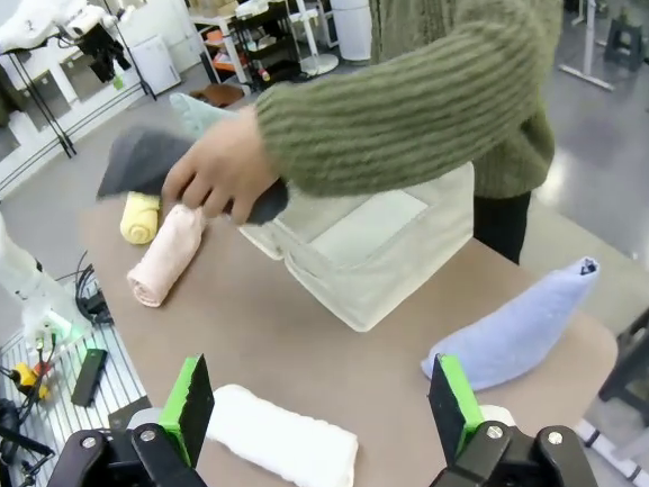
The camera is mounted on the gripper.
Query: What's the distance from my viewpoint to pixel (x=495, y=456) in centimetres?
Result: 8.5
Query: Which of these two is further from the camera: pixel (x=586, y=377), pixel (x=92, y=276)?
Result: pixel (x=92, y=276)
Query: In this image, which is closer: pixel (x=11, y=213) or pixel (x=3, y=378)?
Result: pixel (x=3, y=378)
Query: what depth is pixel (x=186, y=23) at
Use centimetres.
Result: 396.7
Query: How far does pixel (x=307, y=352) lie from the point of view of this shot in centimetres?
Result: 60.9
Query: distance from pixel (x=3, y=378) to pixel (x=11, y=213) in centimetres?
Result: 319.6
